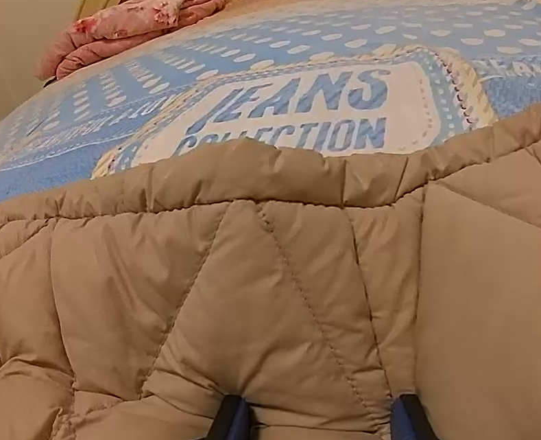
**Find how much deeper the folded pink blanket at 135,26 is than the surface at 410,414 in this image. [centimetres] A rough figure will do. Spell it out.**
one hundred centimetres

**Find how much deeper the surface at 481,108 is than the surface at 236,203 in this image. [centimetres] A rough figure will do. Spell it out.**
sixteen centimetres

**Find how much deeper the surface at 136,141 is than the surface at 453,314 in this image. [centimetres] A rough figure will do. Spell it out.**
twenty-nine centimetres

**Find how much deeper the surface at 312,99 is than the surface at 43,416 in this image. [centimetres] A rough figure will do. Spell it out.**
twenty-four centimetres

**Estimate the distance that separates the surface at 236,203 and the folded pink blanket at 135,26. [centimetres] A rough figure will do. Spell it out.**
one hundred nineteen centimetres

